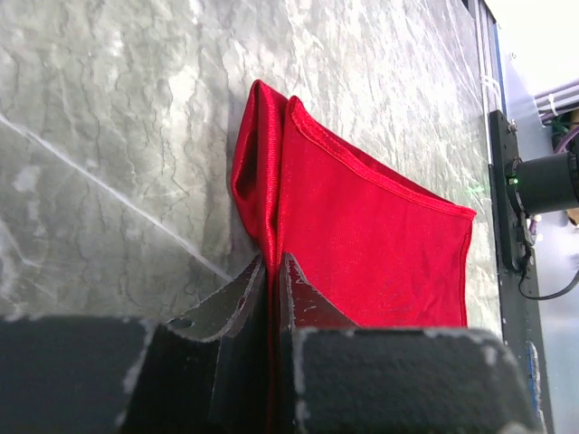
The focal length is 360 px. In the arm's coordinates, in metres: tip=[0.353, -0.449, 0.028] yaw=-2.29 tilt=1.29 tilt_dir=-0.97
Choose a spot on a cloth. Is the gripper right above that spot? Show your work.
Cloth: pixel (381, 244)
Where the gripper would land: (260, 264)
Gap right in the image ≈ 0.087 m
Gap up in the image ≈ 0.023 m
Image right, in the arm's axes = (cos(yaw), sin(yaw)) = (cos(-2.29), sin(-2.29)) = (-0.659, -0.752)
Image up, in the arm's axes = (-sin(yaw), cos(yaw)) = (0.752, -0.659)
Move = gap right · image right + gap up · image up = 0.087 · (-0.659, -0.752) + 0.023 · (0.752, -0.659) = (-0.040, -0.081) m
New position = tip + move = (0.353, -0.449) + (-0.040, -0.081) = (0.313, -0.530) m
Length of the move = √((-0.040)² + (-0.081)²) = 0.090 m
Lined up (within 0.02 m)? 0.090 ≥ 0.02, so no
